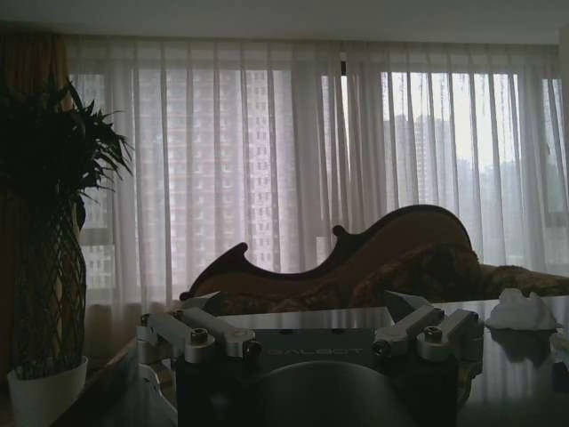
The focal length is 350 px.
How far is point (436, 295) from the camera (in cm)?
171.5
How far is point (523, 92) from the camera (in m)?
2.79
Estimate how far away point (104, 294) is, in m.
2.41
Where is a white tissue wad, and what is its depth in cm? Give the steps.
Pixel: (520, 313)
Edges: (521, 293), (521, 329)
Apparent span = 329 − 293 = 36 px
Real span ≈ 5.9 cm
Depth = focal length × real span / apparent span = 350 × 5.9 / 36 = 57.4 cm
